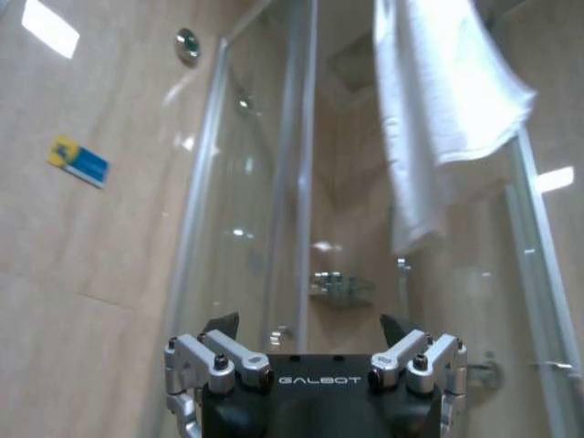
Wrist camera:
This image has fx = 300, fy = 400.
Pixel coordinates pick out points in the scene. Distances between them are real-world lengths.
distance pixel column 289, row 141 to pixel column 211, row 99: 19 in
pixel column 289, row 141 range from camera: 28 in
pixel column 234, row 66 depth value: 45 in
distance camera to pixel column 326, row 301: 55 in
